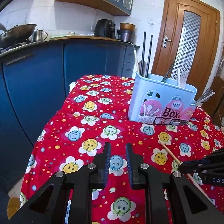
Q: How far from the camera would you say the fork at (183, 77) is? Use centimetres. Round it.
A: 24
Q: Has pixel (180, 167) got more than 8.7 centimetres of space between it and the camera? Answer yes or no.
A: yes
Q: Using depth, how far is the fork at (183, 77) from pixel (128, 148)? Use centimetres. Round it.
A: 26
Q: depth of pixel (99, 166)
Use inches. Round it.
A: 3
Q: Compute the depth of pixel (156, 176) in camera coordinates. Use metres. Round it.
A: 0.06
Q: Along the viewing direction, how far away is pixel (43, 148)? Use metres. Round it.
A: 0.16
